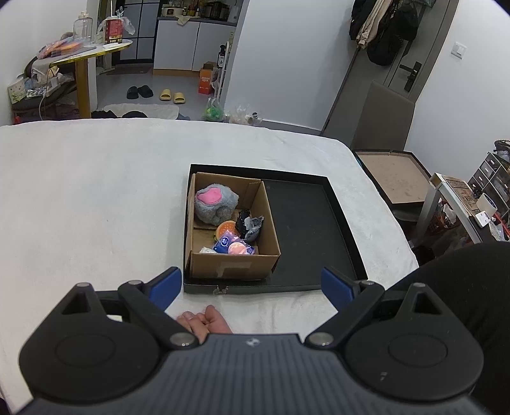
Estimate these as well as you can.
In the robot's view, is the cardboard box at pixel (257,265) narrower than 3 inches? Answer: No.
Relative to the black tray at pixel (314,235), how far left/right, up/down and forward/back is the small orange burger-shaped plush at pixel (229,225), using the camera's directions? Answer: 7.9 inches to the left, 1.2 inches up, 3.5 inches back.
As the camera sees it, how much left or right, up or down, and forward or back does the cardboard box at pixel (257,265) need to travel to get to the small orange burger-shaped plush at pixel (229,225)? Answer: 2.2 inches to the left, 2.5 inches up, 3.4 inches forward.
